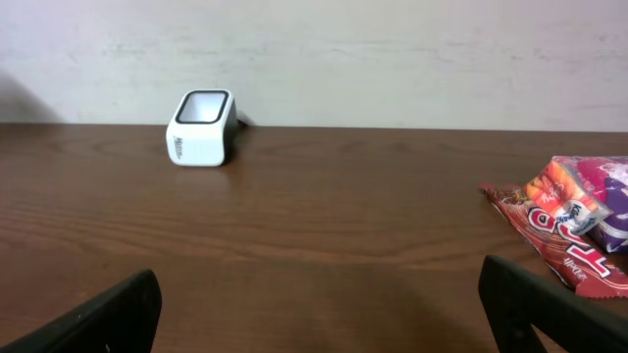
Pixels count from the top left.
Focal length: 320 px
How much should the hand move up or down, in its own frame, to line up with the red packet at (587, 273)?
122 mm down.
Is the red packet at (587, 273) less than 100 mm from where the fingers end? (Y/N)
N.
